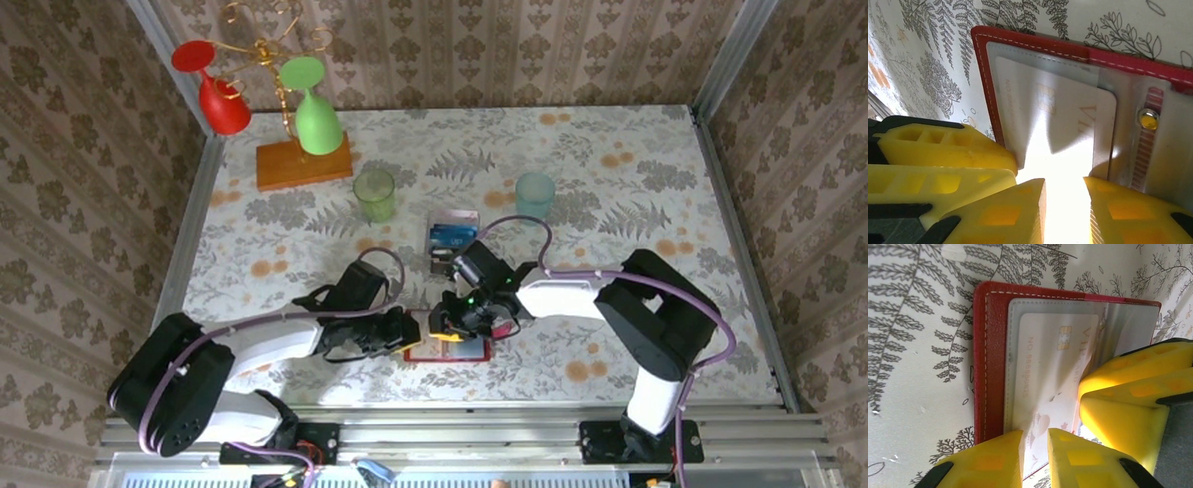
To get the tool pointing straight at the brass snap seen at 1146,118, which way do I go and by how much, in centimetres? Number only. Count left and down as positive.
-2.2, -3.9
